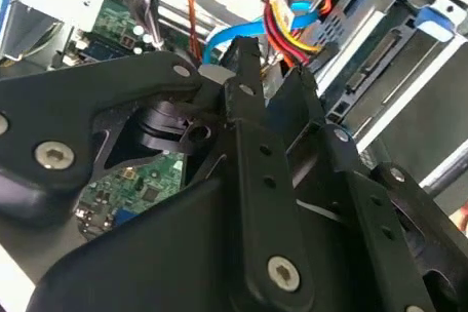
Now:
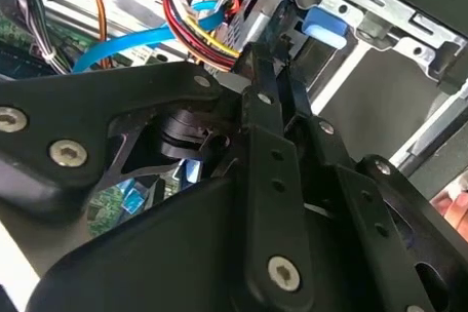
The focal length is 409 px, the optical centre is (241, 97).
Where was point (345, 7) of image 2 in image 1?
[452, 8]
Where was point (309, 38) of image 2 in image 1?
[417, 32]
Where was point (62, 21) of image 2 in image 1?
hidden
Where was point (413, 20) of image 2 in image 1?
out of view
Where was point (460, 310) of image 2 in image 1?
on the gripper
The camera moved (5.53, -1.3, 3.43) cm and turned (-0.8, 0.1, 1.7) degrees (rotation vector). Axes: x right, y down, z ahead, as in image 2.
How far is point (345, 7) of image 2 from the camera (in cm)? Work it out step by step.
Match in image 1: (452, 8)
Lens distortion: small
With the camera's turn undone = (452, 8) rotated by (0.8, -0.1, -1.7) degrees = (449, -4)
Shift in x = 449 − 345 = 104 px
Pixels from centre = 449 − 241 = 208 px
Depth = (focal length × move right − pixels from centre × move ahead) / shift = (409 × 5.53 − 208 × 3.43) / 104 = (2261.77 − 713.44) / 104 = 1548.33 / 104 = 14.9 cm
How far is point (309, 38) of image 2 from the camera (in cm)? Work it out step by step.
Match in image 1: (417, 32)
Lens distortion: small
With the camera's turn undone = (417, 32) rotated by (0.8, -0.1, -1.7) degrees = (414, 21)
Shift in x = 414 − 309 = 105 px
Pixels from centre = 414 − 241 = 173 px
Depth = (focal length × move right − pixels from centre × move ahead) / shift = (409 × 5.53 − 173 × 3.43) / 105 = (2261.77 − 593.39) / 105 = 1668.38 / 105 = 15.9 cm
